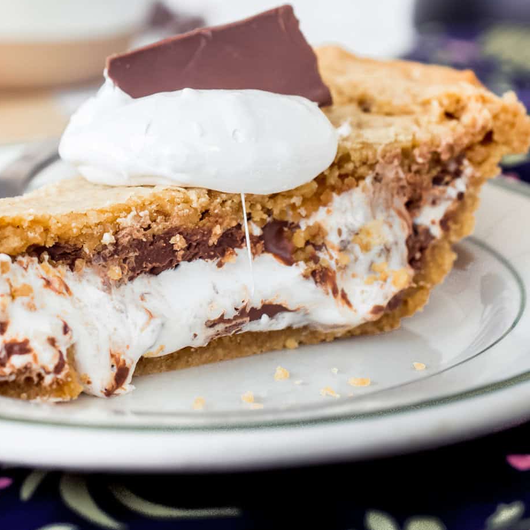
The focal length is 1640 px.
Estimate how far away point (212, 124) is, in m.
0.34
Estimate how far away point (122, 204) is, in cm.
33.4
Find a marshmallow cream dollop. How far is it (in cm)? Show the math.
Position in the image: (200, 139)
Opposite edges: (63, 137), (337, 143)
Apparent size = sqrt((337 - 63)**2 + (143 - 137)**2) = 274 px
Physical size ~ 5.7 cm
Depth = focal length * physical size / apparent size = 1640 * 5.7 / 274 = 34.1 cm
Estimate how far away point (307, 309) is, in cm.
35.5
